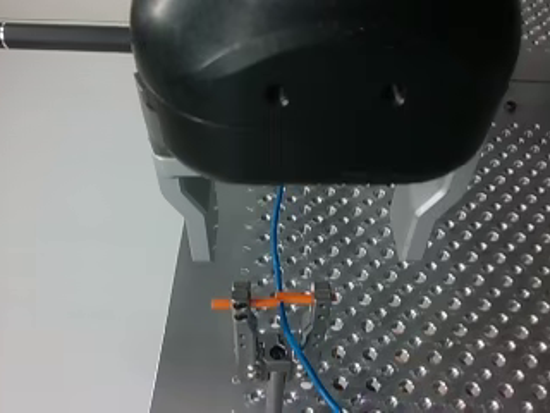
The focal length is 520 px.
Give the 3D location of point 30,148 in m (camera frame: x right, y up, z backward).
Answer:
(-0.223, 0.052, -0.478)

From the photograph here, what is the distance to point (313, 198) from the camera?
41.5 centimetres

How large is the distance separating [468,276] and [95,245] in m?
0.277

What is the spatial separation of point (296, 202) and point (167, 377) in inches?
6.54

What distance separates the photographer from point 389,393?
1.026 feet

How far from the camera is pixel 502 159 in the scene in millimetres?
451

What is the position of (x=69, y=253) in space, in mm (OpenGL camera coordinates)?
(-156, -36, -394)

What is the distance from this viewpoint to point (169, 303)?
1.150 feet

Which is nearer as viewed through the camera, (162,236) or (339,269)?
(339,269)

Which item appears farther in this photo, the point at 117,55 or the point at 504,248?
the point at 117,55

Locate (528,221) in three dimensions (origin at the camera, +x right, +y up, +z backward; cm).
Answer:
(19.5, -1.1, -40.6)

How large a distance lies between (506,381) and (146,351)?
22.6 cm

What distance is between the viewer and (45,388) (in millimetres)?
321

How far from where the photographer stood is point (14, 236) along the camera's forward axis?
1.327 feet

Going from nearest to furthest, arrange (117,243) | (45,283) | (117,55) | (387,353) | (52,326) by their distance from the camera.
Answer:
1. (387,353)
2. (52,326)
3. (45,283)
4. (117,243)
5. (117,55)

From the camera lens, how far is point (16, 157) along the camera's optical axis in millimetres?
469

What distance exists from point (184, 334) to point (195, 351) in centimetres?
1.4

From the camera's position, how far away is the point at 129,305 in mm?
362

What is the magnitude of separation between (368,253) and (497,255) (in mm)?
95

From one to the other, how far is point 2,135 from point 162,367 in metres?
0.300

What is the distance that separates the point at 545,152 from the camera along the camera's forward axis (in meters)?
0.458

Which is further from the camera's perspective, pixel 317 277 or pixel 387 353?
pixel 317 277

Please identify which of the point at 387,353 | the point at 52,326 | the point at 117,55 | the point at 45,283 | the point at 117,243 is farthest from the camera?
the point at 117,55
